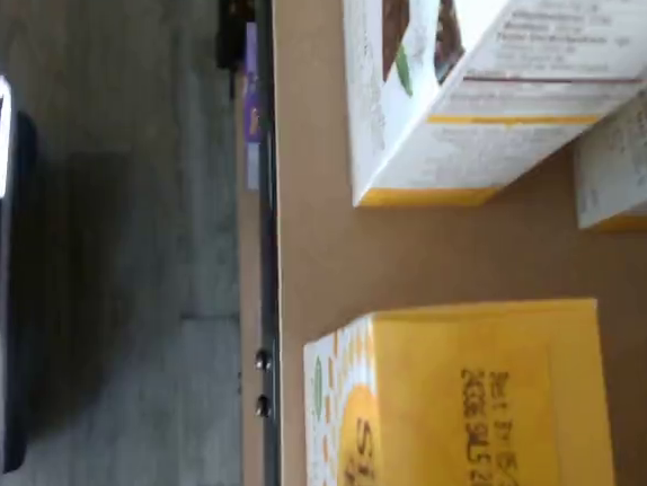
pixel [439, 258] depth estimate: 26.3cm
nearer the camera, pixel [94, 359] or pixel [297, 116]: Pixel [297, 116]
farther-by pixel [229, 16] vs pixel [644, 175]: 65.6cm
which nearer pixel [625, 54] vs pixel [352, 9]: Pixel [625, 54]
